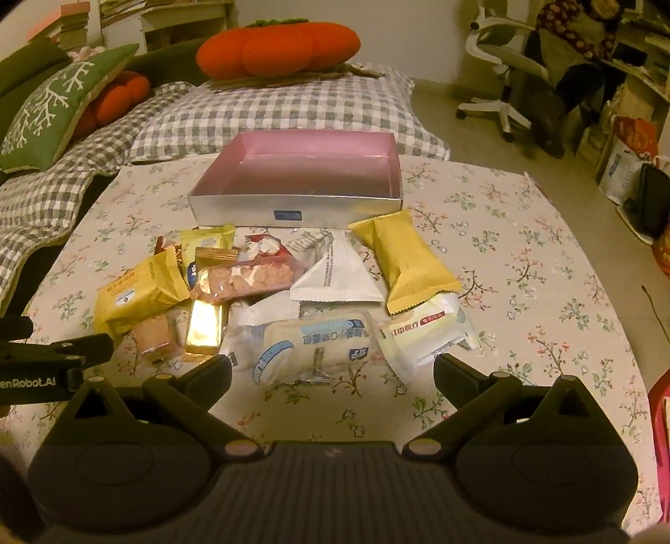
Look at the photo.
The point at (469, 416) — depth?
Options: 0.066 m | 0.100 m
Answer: 0.066 m
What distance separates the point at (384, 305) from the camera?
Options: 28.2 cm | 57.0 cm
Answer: 28.2 cm
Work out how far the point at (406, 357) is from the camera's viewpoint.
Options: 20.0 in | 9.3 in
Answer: 9.3 in
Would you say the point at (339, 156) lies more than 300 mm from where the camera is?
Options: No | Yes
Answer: Yes
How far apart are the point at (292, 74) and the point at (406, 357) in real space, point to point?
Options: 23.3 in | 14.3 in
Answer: 23.3 in
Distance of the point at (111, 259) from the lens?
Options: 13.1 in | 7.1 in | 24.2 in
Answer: 13.1 in
